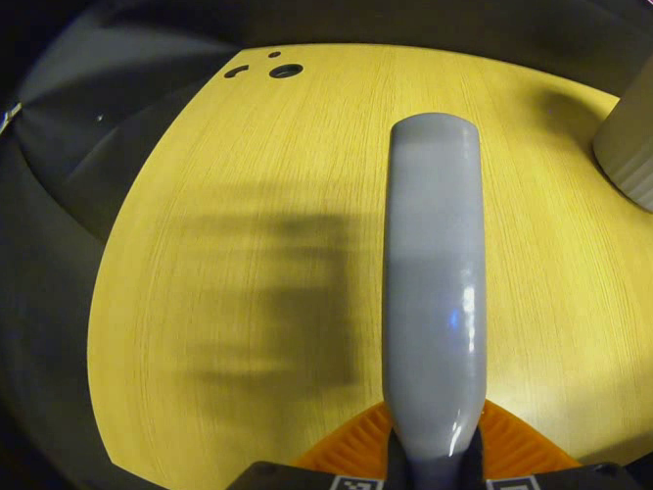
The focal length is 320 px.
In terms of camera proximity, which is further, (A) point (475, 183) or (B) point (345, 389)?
(B) point (345, 389)

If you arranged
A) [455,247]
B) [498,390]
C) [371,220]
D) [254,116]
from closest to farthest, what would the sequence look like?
[455,247] → [498,390] → [371,220] → [254,116]

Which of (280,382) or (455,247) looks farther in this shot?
(280,382)

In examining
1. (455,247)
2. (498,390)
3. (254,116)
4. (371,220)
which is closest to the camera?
(455,247)

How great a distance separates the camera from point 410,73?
0.452 m

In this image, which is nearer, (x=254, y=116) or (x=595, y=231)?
(x=595, y=231)

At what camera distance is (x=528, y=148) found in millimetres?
341

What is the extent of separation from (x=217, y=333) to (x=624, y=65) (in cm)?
87.2

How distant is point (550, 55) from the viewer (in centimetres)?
41.1

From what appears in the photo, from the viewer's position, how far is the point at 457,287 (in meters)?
0.095

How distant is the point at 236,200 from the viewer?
338 mm

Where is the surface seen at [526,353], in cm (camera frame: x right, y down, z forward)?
(17.0, 11.2, 22.0)

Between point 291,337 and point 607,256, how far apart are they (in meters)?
0.356

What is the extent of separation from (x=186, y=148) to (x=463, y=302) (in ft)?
1.426

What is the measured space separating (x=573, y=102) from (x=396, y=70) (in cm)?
34.8

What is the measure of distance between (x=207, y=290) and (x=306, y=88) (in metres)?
0.363

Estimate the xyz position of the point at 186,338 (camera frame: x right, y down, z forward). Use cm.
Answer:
(-14.1, 9.4, 26.8)

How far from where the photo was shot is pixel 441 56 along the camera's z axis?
0.489 metres

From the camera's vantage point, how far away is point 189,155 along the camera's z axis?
15.39 inches

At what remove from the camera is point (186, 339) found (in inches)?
10.54

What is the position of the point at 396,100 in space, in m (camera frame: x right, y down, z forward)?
(0.084, -0.241, 0.408)

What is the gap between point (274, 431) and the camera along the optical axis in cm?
22.0

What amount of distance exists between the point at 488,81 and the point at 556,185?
28.2 cm
